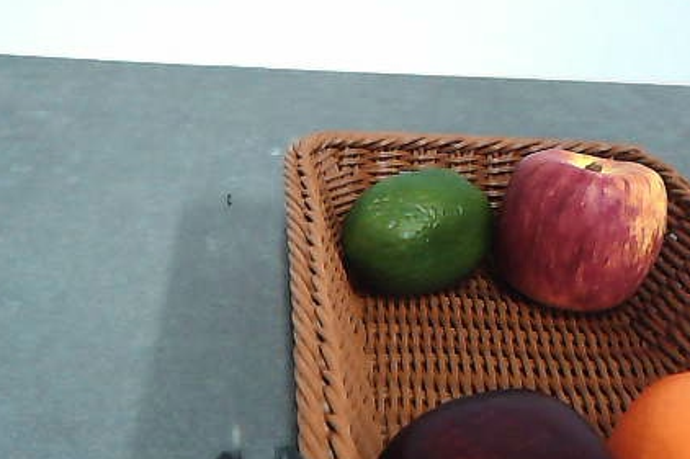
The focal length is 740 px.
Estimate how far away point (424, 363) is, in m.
0.32
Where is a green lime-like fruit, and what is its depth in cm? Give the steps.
Pixel: (417, 229)
Edge pixels: (344, 243), (491, 220)
Span in pixels = √((491 − 344)² + (243 − 220)²) = 149 px
Physical span ≈ 7.1 cm
Depth = focal length × physical span ÷ span in pixels = 740 × 7.1 ÷ 149 = 35.3 cm
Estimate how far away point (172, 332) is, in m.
0.35
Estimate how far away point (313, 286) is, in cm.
27.1
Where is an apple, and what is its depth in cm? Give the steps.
Pixel: (581, 227)
Edge pixels: (566, 307), (594, 158)
Span in pixels = √((594 − 566)² + (307 − 158)²) = 152 px
Physical span ≈ 6.9 cm
Depth = focal length × physical span ÷ span in pixels = 740 × 6.9 ÷ 152 = 33.6 cm
